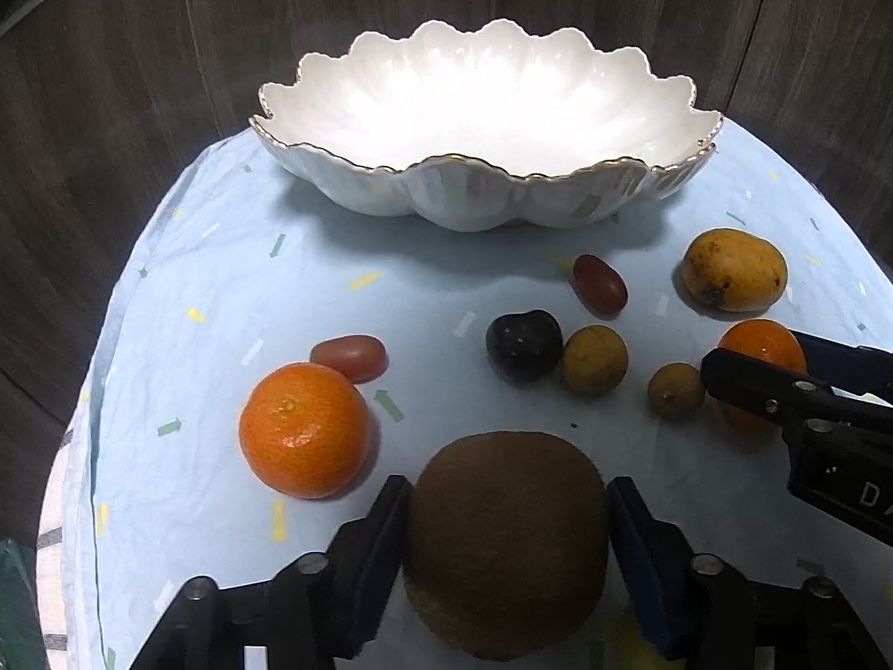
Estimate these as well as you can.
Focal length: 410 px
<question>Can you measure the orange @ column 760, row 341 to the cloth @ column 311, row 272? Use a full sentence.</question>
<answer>The orange @ column 760, row 341 and the cloth @ column 311, row 272 sit about 20.5cm from each other.</answer>
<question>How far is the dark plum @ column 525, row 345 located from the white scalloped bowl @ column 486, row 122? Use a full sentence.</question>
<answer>The real-world distance between the dark plum @ column 525, row 345 and the white scalloped bowl @ column 486, row 122 is approximately 22.2cm.</answer>
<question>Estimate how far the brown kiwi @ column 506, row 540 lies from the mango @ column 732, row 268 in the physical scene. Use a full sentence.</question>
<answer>Measured point to point, the mango @ column 732, row 268 and the brown kiwi @ column 506, row 540 are 16.2cm apart.</answer>
